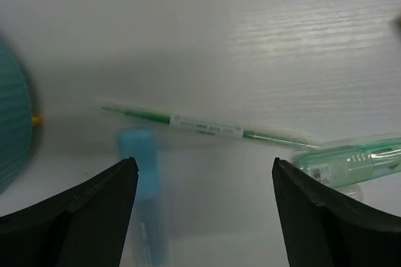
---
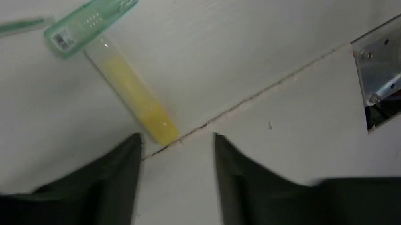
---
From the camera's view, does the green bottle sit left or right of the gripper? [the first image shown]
Right
